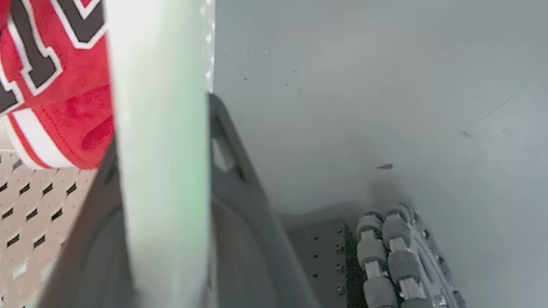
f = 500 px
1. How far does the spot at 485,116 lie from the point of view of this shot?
~0.52 metres.
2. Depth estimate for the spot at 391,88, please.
~0.51 metres.
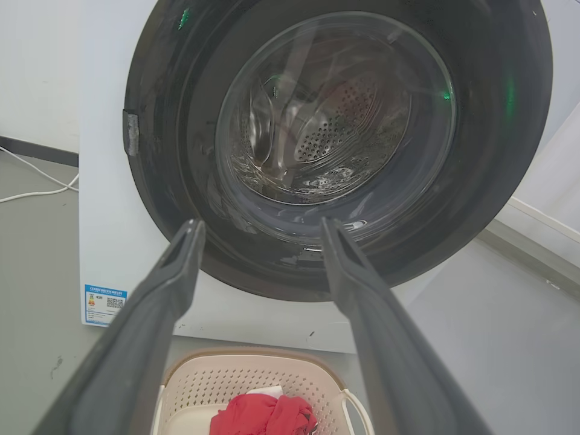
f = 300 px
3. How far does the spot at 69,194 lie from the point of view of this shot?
~0.84 metres.
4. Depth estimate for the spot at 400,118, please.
~0.42 metres.
